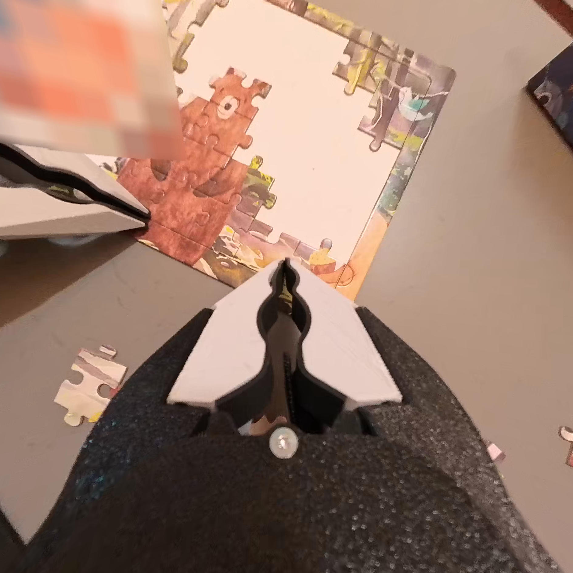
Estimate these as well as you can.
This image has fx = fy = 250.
What is the direct line distance between the surface at x=278, y=199 and the surface at x=322, y=274 in cm? Just the number.
6
I'd like to know the distance between the surface at x=185, y=326 and the surface at x=469, y=478. Use cm. Just the number.
8
How much extra distance from the camera does the surface at x=11, y=354 have compared with the surface at x=469, y=478 in cm? Just the number.
10
